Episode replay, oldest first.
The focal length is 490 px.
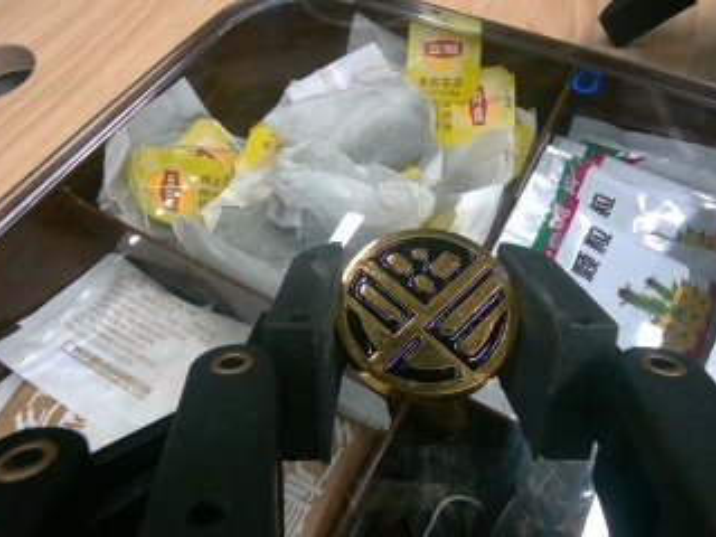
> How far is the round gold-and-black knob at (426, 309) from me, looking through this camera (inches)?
3.1 inches
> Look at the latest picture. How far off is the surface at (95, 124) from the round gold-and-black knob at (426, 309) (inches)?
5.3 inches
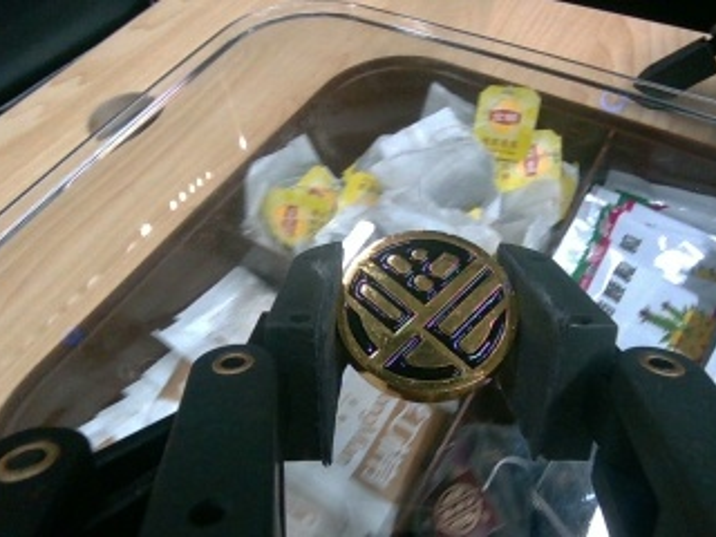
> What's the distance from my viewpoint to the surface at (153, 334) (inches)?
7.9 inches
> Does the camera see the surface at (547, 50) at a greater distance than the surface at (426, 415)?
yes
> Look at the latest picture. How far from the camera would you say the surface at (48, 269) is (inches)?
10.7 inches
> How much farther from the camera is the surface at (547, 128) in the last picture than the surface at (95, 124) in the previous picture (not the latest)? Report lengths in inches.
2.6 inches
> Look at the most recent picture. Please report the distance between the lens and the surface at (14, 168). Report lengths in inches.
12.6 inches
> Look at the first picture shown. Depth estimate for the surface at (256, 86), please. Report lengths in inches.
8.1 inches
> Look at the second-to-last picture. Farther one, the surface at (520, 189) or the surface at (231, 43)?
the surface at (231, 43)
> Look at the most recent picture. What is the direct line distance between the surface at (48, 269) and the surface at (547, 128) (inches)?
10.7 inches
